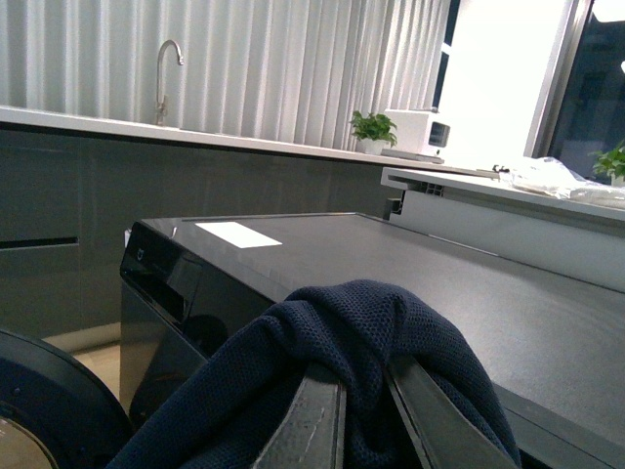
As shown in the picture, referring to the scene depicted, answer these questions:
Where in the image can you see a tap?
[159, 78]

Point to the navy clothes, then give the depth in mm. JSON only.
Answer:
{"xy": [361, 322], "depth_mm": 81}

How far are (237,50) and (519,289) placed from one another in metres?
1.989

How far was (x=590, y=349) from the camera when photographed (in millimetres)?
368

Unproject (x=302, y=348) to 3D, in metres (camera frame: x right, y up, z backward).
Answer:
(-0.002, -0.023, -0.081)

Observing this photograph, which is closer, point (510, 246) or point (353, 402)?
point (353, 402)

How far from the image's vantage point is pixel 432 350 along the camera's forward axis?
0.289 feet

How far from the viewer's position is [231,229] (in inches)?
24.10

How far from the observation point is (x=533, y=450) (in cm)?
21.5

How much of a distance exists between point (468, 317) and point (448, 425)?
0.368 m

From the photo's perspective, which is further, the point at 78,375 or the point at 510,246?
the point at 510,246

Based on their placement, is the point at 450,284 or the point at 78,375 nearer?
the point at 450,284

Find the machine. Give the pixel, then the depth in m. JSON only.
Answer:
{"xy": [391, 259], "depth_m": 0.585}

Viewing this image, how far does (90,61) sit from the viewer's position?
5.270 ft

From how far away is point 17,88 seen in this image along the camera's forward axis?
1465mm

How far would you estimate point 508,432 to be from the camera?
9.3cm

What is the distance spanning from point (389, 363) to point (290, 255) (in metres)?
0.446

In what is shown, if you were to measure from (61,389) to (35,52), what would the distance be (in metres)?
1.498

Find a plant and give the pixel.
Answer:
(372, 127)

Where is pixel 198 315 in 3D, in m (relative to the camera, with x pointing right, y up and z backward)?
(-0.133, -0.088, -0.451)

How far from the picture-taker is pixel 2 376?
508 millimetres
